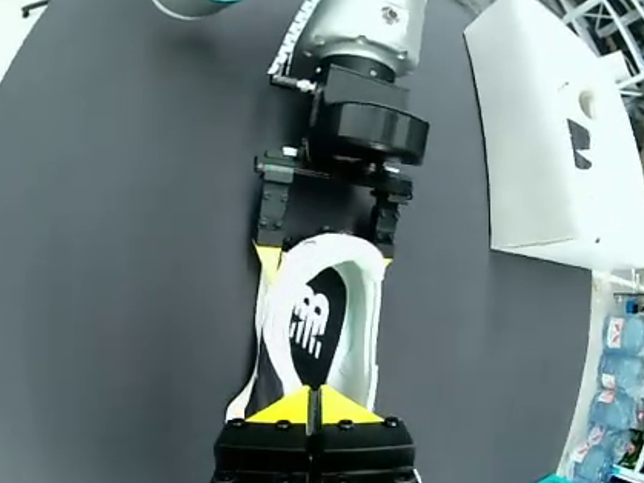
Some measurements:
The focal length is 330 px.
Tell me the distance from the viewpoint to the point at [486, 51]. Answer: Roughly 37.6 centimetres.
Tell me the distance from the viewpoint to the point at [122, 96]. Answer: Roughly 27.8 centimetres.
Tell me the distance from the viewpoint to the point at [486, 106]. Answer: Roughly 38.7 centimetres.
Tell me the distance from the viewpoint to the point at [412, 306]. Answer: Roughly 33.3 centimetres.
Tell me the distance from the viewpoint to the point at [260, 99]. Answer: Roughly 31.7 centimetres.
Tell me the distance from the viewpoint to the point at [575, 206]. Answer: Roughly 24.5 centimetres.
